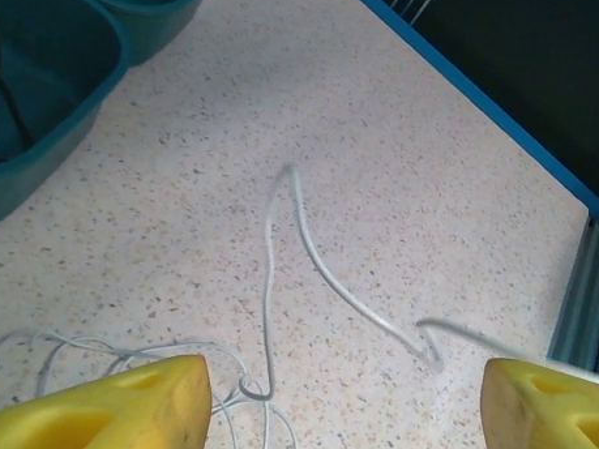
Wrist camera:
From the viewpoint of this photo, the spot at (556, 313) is 44.3 cm away.
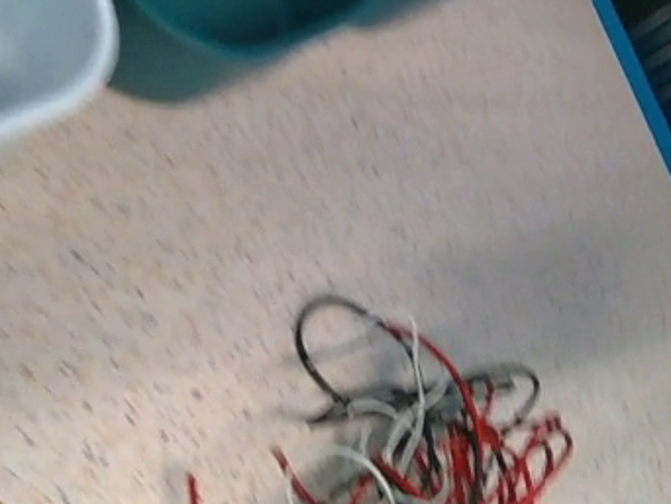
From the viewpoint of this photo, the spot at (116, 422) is 29.4 cm away.
